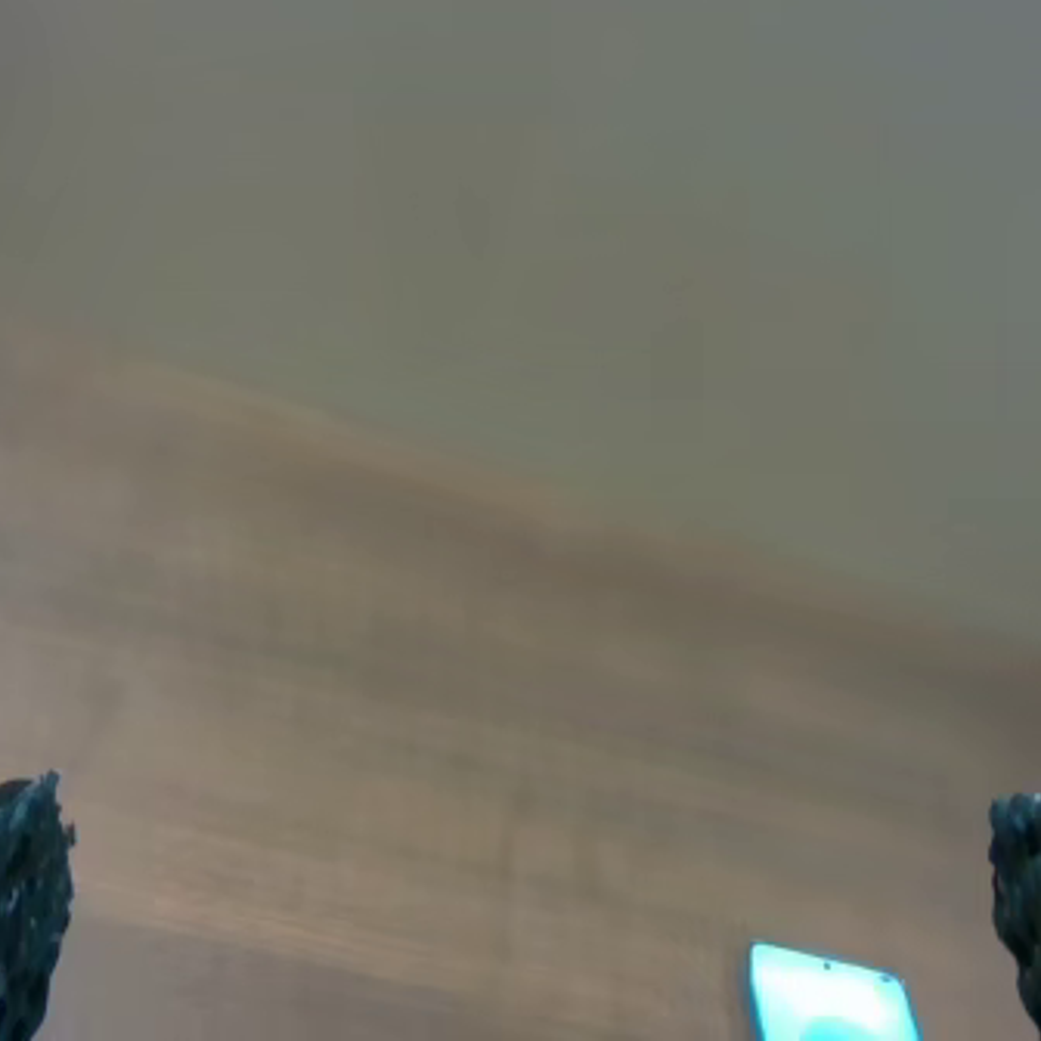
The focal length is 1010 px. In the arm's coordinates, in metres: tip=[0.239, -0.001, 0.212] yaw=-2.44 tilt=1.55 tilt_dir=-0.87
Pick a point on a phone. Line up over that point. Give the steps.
Phone: pixel (794, 980)
Spot straight below the gripper: below the image
Offset right in the image ≈ 0.180 m
Offset up in the image ≈ 0.187 m
Image right, in the arm's axes = (cos(yaw), sin(yaw)) = (cos(-2.44), sin(-2.44)) = (-0.764, -0.645)
Image up, in the arm's axes = (-sin(yaw), cos(yaw)) = (0.645, -0.764)
Move = offset right × image right + offset up × image up = 0.180 × (-0.764, -0.645) + 0.187 × (0.645, -0.764) = (-0.017, -0.259) m
Target = tip + move = (0.239, -0.001) + (-0.017, -0.259) = (0.222, -0.260) m
Length of the move = √((-0.017)² + (-0.259)²) = 0.260 m
Lined up before moving (within 0.02 m)? 0.260 ≥ 0.02, so no
